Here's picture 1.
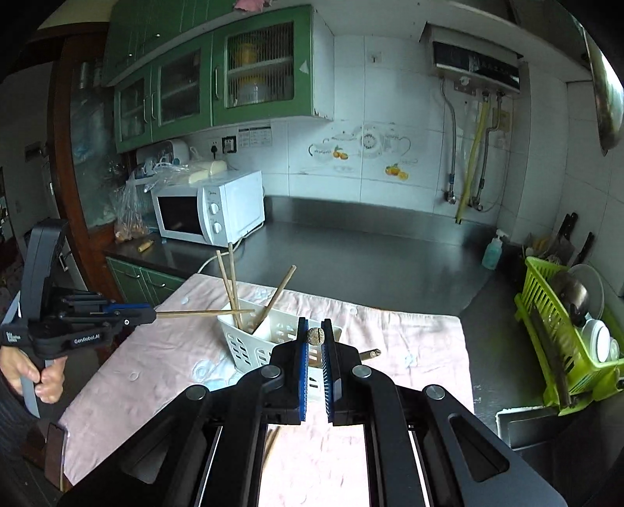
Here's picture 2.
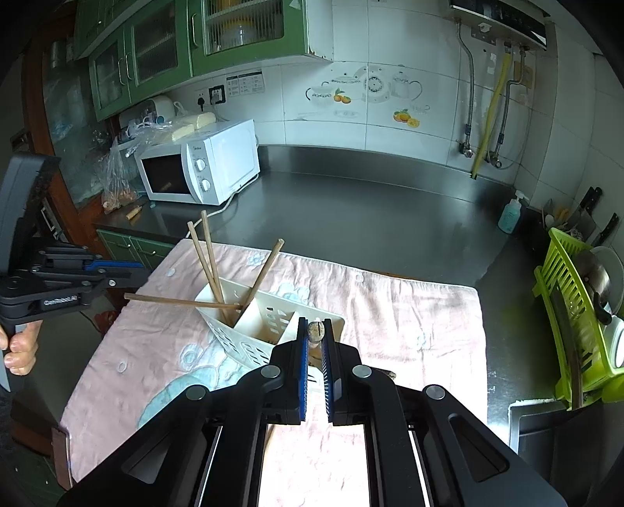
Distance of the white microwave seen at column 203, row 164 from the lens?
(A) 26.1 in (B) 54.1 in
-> A
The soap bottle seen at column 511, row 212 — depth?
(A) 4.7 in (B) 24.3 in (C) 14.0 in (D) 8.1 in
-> B
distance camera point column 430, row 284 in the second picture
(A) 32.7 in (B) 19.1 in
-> B
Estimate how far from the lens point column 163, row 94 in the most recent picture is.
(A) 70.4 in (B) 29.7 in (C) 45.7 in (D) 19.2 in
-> B
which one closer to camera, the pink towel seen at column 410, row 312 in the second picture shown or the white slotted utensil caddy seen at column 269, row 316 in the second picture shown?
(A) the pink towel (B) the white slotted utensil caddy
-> B
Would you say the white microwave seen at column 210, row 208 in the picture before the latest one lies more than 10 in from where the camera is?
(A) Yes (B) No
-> A
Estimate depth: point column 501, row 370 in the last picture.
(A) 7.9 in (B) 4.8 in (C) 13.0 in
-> C
